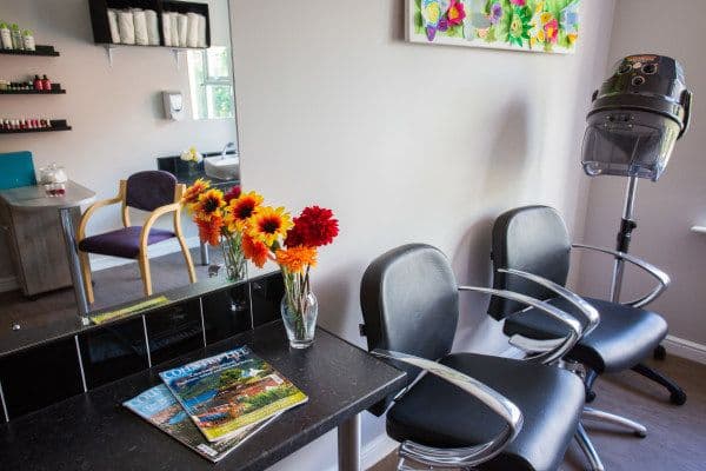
Query: What's the depth to the chair armrest @ column 474, row 391 (m)? A rough figure will do. Format: JSON
Result: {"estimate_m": 1.4}
Query: camera to the magazine @ column 182, row 425 longer than camera to the glass vase @ column 299, row 312? Format: JSON
Result: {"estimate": false}
Query: Give me the range from the camera to the hooded hair dryer @ column 637, row 118. [m] A rough figure will do. Format: JSON
Result: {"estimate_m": 2.1}
